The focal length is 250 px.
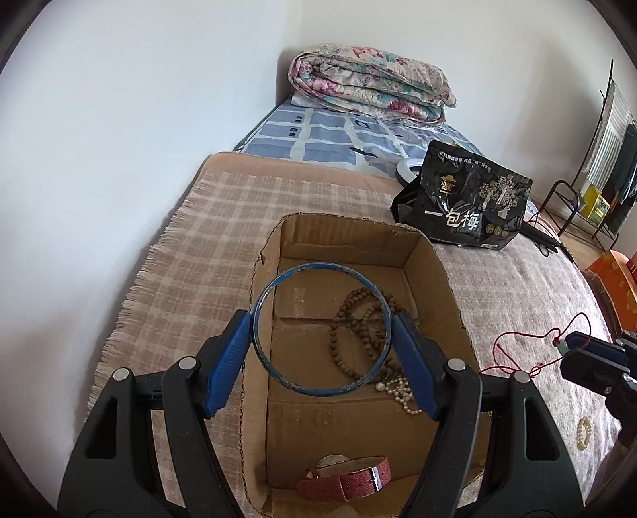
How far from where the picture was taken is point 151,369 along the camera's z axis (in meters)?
0.165

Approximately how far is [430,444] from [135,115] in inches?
17.55

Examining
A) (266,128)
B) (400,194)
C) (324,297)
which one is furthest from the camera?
(266,128)

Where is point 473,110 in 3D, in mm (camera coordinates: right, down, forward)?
(1035, -946, 1205)

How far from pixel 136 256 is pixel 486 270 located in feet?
1.652

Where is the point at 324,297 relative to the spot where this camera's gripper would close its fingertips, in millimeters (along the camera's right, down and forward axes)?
(5, 13, 120)

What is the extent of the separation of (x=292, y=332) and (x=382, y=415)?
0.369ft

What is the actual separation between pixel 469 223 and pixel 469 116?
1.482m

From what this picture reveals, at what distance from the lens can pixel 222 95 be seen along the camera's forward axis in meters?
0.401

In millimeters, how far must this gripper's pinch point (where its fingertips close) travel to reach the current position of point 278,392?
101

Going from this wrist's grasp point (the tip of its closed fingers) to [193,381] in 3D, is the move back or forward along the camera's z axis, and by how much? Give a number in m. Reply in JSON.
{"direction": "back", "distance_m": 0.066}

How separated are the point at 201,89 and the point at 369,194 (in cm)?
35.1

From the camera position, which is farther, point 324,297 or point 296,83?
point 296,83

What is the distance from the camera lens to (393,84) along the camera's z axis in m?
0.820

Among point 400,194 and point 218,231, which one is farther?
point 400,194

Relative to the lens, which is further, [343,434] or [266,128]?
[266,128]

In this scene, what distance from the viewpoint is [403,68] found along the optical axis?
74.7 cm

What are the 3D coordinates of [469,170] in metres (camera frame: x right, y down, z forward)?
(0.210, -0.113, 0.285)

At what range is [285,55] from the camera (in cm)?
80.8

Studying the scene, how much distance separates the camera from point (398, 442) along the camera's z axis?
153 millimetres

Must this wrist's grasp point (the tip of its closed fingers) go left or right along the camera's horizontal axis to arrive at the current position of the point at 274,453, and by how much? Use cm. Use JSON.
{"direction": "left", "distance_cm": 3.5}

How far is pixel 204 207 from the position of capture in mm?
330

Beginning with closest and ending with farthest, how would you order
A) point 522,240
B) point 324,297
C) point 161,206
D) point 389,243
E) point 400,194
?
point 324,297 < point 389,243 < point 161,206 < point 400,194 < point 522,240

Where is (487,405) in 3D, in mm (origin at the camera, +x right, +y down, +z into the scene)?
(57, 52, 56)

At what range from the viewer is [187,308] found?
0.719ft

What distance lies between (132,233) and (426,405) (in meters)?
0.321

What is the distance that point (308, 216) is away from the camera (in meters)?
0.251
